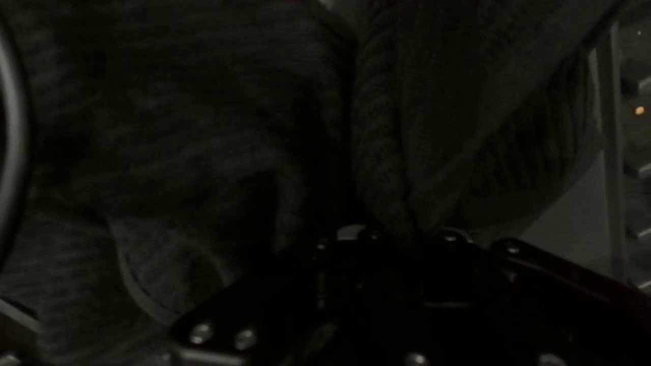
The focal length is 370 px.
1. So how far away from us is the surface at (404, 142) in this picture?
12.5 cm
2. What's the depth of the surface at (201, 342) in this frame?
8.0 cm
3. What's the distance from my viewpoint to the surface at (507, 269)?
11.3 cm
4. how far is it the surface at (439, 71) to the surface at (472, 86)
1.3 cm
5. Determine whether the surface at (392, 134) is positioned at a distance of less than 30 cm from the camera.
yes
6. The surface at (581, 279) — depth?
10.5 cm
